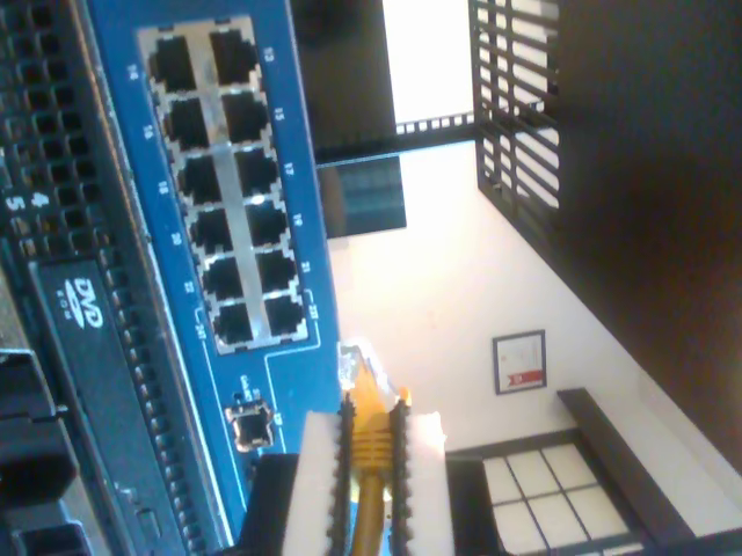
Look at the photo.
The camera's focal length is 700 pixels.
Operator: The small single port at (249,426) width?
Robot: 1.3 cm
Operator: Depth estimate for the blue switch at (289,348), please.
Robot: 20.2 cm
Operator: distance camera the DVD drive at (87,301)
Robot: 17.4 cm
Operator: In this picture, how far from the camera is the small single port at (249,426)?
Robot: 21.0 cm
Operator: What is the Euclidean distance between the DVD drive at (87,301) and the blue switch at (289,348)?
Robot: 5.5 cm
